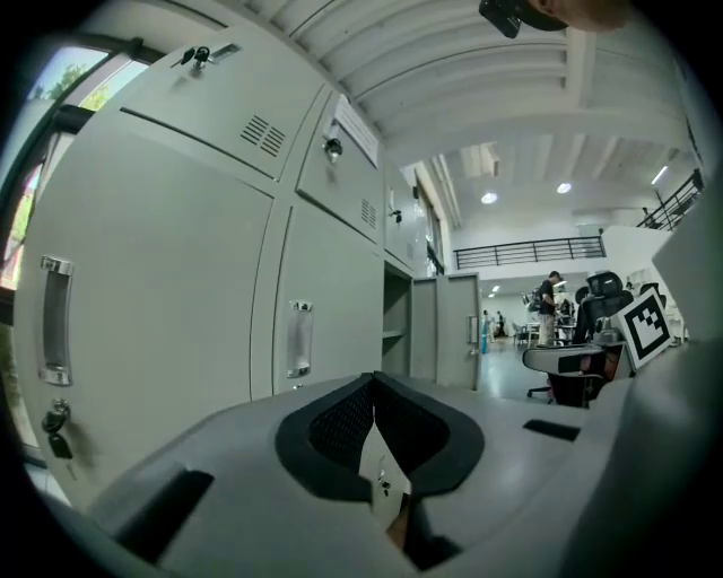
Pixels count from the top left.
| the point at (258, 235) camera depth | 195 millimetres |
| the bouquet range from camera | no bouquet in view |
| the open door depth estimate | 554 millimetres |
| distance from the point at (438, 212) to the point at (506, 265) | 2848 millimetres |
